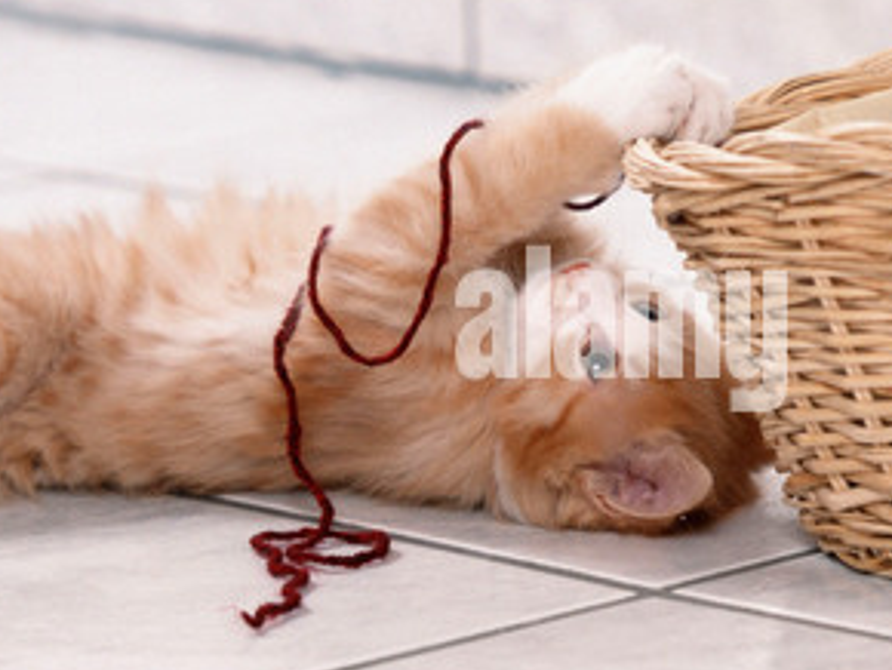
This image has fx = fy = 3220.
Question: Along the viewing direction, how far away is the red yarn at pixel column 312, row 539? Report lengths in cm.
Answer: approximately 102.2 cm

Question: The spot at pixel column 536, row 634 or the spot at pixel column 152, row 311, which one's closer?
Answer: the spot at pixel column 536, row 634

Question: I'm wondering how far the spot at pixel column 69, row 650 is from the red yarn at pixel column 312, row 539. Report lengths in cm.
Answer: approximately 11.4 cm

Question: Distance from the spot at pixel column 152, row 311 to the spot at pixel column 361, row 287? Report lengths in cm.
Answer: approximately 10.6 cm

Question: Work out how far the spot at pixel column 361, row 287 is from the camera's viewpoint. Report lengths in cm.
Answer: approximately 106.5 cm

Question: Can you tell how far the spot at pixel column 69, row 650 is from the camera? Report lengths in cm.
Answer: approximately 92.9 cm

